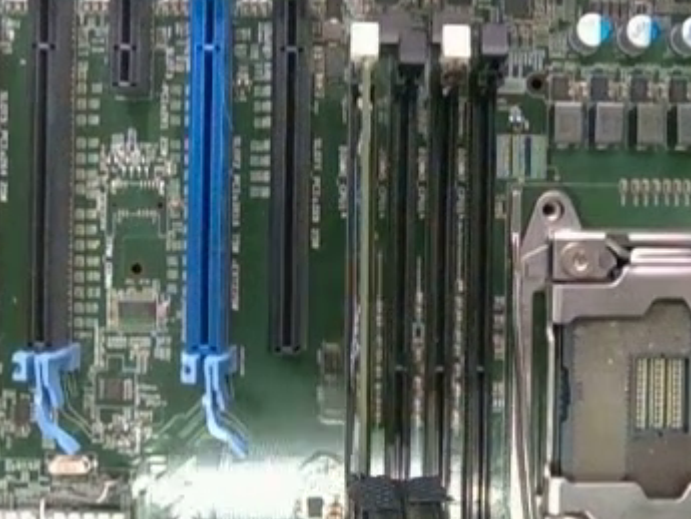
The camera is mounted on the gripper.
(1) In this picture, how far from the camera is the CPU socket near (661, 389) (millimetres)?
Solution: Roughly 205 millimetres
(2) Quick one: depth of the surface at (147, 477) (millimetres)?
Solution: Roughly 211 millimetres
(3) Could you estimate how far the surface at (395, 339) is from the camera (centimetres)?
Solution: Roughly 21 centimetres
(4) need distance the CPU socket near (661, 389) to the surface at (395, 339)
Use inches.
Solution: Roughly 3 inches
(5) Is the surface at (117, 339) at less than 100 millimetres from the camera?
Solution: No
